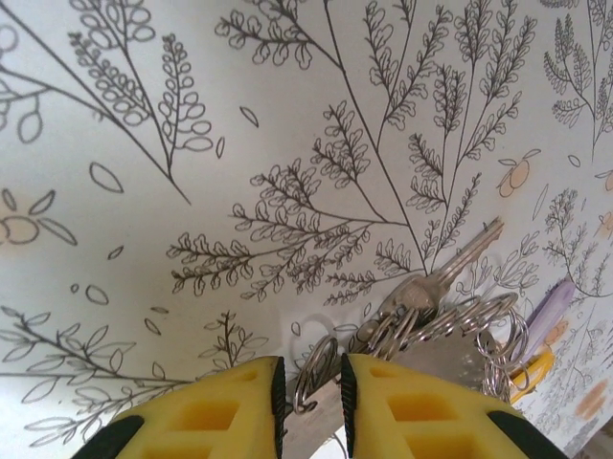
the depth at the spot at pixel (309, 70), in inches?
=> Maybe 2.8 in.
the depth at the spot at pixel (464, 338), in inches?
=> Maybe 5.6 in.
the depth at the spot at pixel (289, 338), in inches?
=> Maybe 4.0 in.
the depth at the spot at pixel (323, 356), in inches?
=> Maybe 4.4 in.
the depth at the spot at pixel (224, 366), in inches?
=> Maybe 3.8 in.
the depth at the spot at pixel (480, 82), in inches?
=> Maybe 3.7 in.
